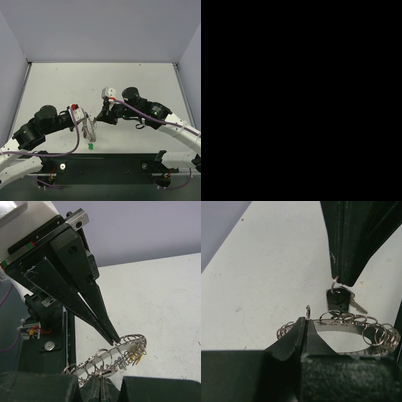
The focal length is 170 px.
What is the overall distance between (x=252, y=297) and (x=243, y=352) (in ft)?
1.734

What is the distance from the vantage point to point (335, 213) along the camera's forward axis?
104 mm

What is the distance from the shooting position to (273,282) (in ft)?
1.768

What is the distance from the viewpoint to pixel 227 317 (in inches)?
21.26

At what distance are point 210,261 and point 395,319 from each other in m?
0.708

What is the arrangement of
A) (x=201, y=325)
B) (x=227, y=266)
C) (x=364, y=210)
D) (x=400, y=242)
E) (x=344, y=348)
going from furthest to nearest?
(x=227, y=266) > (x=201, y=325) > (x=400, y=242) > (x=344, y=348) > (x=364, y=210)

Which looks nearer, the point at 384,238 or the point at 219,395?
the point at 219,395

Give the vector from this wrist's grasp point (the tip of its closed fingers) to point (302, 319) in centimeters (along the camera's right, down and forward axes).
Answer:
(-0.3, -0.4, -0.9)

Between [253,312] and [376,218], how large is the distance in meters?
0.471

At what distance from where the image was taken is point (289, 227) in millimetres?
623

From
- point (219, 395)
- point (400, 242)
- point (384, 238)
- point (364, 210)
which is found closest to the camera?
point (219, 395)

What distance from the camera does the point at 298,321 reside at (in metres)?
0.135

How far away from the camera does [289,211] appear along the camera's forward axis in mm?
656

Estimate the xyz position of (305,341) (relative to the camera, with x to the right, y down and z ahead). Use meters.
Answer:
(0.003, 0.022, 0.092)

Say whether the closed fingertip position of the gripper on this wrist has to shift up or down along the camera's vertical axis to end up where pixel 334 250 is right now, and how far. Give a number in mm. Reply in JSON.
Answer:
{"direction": "up", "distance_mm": 57}

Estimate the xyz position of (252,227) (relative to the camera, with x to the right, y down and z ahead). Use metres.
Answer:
(-0.201, -0.304, 0.688)

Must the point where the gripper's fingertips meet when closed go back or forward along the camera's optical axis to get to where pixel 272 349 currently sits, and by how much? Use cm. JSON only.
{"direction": "back", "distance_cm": 7.0}

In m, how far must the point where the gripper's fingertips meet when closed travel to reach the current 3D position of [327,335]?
0.282

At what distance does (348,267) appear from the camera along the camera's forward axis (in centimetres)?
12.1

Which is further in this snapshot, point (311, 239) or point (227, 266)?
point (227, 266)

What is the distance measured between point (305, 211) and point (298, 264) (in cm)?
24.6

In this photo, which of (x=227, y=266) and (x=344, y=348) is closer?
(x=344, y=348)

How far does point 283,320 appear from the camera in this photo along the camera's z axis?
0.472 m

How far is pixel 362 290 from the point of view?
43.4 cm

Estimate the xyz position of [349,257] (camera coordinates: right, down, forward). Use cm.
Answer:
(3.4, -3.1, 11.5)

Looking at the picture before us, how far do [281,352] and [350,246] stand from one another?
0.081 metres

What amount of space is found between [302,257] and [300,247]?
0.136ft
